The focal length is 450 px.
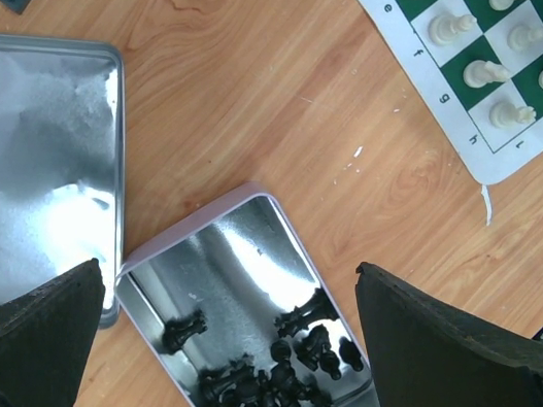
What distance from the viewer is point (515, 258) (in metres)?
0.353

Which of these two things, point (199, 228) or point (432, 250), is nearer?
point (199, 228)

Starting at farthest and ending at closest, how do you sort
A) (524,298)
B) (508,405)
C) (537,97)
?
(524,298) → (537,97) → (508,405)

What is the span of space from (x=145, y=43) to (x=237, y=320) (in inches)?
8.02

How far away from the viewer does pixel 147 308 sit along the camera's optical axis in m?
0.313

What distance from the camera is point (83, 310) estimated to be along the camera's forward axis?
0.405 feet

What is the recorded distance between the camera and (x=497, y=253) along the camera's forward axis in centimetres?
35.0

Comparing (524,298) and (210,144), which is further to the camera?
(524,298)

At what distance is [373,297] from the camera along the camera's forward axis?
0.437 feet

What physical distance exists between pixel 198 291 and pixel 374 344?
0.206 m

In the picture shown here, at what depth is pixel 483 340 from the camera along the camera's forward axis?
8.7cm

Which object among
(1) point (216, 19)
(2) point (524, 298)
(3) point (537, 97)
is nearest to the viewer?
(1) point (216, 19)

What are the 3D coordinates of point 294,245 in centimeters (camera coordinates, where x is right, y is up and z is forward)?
(1.6, -3.1, 32.3)

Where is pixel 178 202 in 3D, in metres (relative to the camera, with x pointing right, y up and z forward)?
(-0.065, 0.001, 0.308)

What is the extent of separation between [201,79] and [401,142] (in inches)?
5.74

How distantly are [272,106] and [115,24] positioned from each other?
0.115 metres

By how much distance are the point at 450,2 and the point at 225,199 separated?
20.0 cm

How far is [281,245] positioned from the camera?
0.322 meters

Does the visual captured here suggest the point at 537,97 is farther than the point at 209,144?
Yes

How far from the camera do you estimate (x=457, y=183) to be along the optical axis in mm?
335

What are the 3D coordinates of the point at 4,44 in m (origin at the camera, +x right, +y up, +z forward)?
(-0.168, 0.100, 0.269)

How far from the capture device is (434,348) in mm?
95

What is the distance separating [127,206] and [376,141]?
0.591 feet
